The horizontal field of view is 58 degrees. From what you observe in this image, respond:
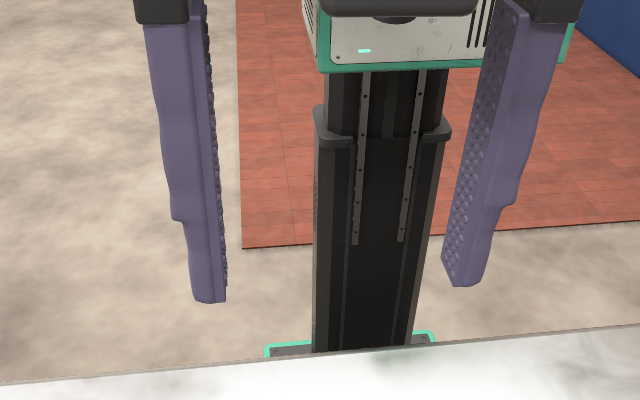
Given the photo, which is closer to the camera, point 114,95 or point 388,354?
point 388,354

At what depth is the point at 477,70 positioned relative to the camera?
9.916ft

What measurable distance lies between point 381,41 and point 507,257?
4.981ft

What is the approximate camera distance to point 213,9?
12.190 ft

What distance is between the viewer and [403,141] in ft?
2.72

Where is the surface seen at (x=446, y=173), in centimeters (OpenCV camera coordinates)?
(49.7, -10.4, 226.6)

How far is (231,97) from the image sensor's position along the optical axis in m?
2.77

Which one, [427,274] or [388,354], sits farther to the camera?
[427,274]

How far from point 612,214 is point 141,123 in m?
1.95

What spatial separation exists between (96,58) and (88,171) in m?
1.09

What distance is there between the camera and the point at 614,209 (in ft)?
6.89

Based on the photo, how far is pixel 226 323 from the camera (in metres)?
1.67

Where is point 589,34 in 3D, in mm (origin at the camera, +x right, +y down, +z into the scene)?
(1577, -968, 3376)

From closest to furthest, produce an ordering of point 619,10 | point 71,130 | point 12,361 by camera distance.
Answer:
point 12,361
point 71,130
point 619,10

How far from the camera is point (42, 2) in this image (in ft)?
12.36

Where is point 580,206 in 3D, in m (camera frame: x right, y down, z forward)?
(0.954, 0.024, 2.112)

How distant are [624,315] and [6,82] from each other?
2858 mm

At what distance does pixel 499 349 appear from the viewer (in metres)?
0.50

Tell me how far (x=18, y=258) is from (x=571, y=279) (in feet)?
5.82

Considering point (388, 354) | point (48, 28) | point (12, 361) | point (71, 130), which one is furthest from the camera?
point (48, 28)

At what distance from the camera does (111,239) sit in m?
1.95

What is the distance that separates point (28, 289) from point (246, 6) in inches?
99.65

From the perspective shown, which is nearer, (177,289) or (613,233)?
(177,289)
